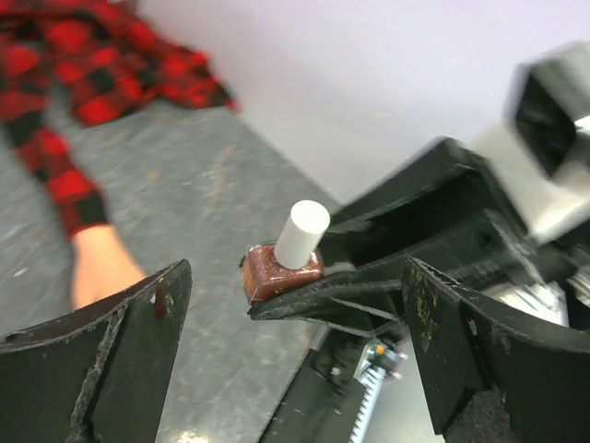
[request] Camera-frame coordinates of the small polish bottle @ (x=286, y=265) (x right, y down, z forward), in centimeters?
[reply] -0.6, 1.9, 16.4
